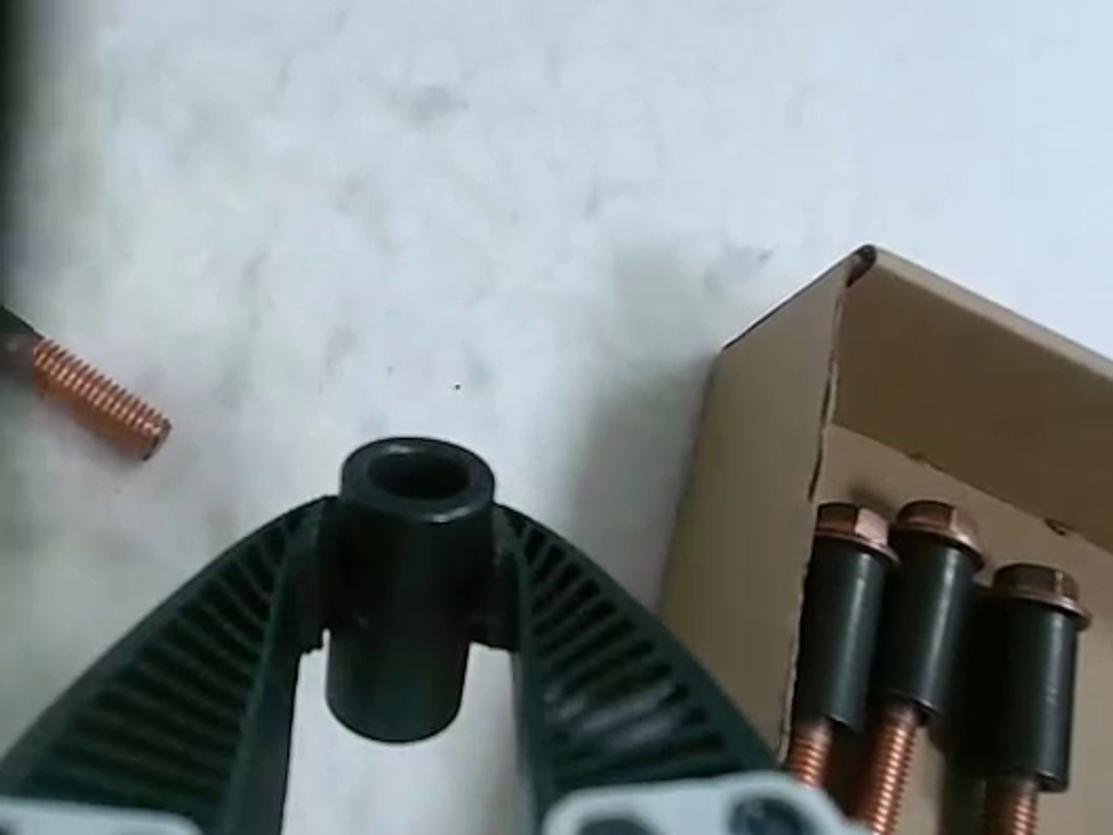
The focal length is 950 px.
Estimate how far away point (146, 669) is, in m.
0.098
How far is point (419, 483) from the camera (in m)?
0.134
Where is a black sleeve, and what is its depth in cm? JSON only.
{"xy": [406, 582], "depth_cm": 12.1}
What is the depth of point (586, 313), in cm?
22.2
